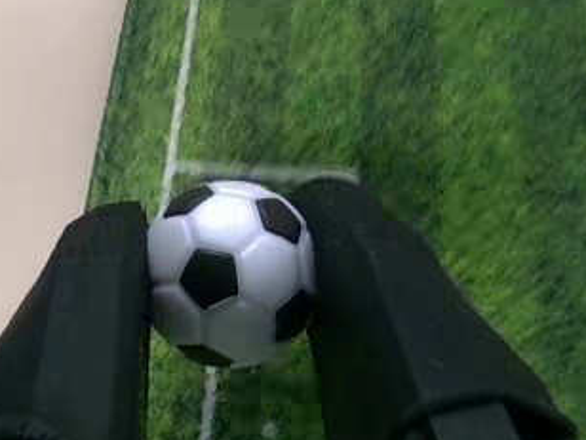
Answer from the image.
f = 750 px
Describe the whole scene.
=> A black two-fingered gripper holds a small black and white soccer ball between its fingers. Below is a green surface that looks like a grass pitch with white lines. A plain pale surface is visible at the upper left.
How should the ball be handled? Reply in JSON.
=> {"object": "soccer ball", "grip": "hold it on opposite sides, centred between the fingers", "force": "gentle but firm", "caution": "it can roll away when released, so lower it before letting go"}
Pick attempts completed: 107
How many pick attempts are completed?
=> 107 pick attempts
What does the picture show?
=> A black gripper is holding a toy-like soccer ball over a green, grass-patterned surface with white lines.
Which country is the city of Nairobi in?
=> Kenya
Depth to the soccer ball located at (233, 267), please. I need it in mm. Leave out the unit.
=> 84
